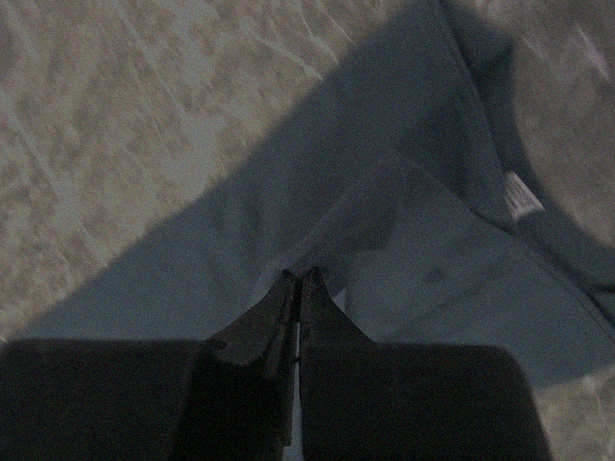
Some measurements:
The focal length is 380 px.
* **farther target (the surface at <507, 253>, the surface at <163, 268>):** The surface at <163, 268>
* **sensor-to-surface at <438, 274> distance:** 23.9 centimetres
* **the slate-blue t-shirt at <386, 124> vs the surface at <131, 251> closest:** The slate-blue t-shirt at <386, 124>
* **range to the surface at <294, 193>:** 23.9 centimetres
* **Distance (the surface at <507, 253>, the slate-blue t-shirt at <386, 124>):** 10.8 centimetres
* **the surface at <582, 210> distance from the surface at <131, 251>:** 29.6 centimetres
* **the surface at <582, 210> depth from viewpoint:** 21.5 centimetres
